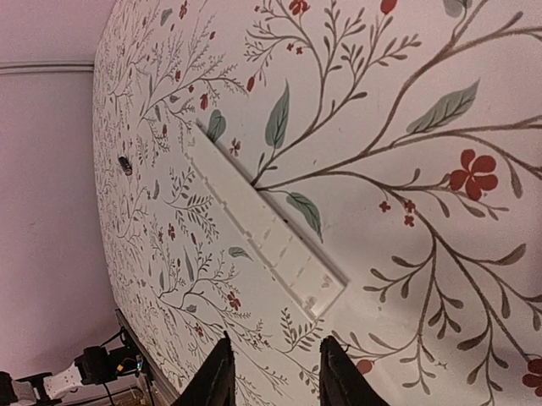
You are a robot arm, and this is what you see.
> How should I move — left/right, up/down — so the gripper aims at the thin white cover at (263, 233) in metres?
0.006 metres left and 0.007 metres up to line up with the thin white cover at (263, 233).
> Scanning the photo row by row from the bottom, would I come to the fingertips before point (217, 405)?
No.
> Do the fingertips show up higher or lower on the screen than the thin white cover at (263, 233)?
In the picture, the fingertips appear lower than the thin white cover at (263, 233).
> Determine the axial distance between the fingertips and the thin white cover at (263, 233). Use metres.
0.069 metres forward.
